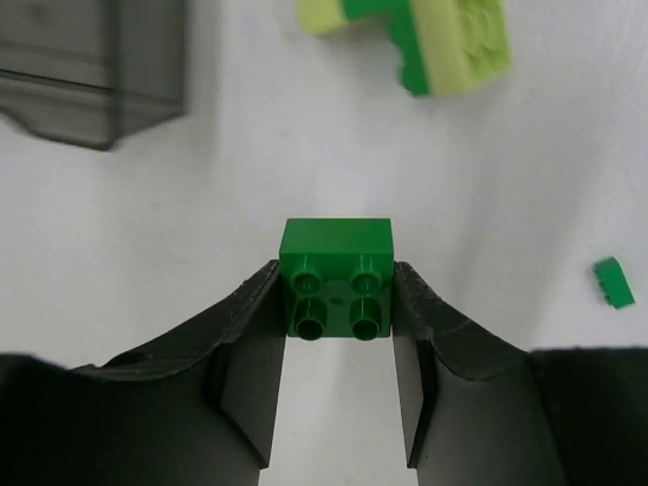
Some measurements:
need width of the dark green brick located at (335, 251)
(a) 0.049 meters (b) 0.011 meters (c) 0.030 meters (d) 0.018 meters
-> (c) 0.030 meters
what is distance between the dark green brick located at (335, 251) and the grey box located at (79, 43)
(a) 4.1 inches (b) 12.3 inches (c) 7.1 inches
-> (c) 7.1 inches
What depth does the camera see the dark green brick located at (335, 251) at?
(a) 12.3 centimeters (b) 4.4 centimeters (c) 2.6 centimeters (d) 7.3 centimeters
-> (a) 12.3 centimeters
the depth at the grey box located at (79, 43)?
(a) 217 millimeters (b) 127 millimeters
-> (a) 217 millimeters
